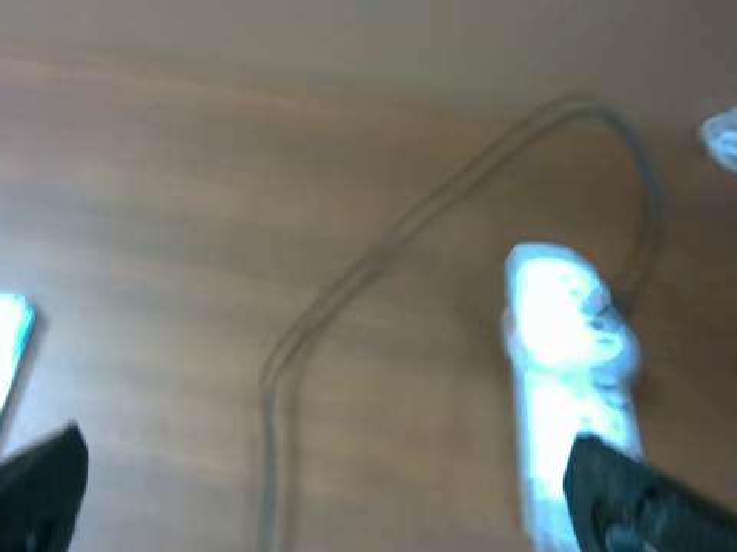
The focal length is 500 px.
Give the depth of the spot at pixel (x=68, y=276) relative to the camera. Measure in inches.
Maybe 14.3 inches.
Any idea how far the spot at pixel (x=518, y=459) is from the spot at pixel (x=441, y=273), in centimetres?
Best guess: 14.5 centimetres.
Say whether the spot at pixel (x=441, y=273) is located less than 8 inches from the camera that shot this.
No
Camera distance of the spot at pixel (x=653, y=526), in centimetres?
7.4 centimetres or so.
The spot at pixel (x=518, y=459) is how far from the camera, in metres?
Its depth is about 0.329 metres.
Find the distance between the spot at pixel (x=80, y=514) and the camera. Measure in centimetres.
It's 28.0 centimetres away.
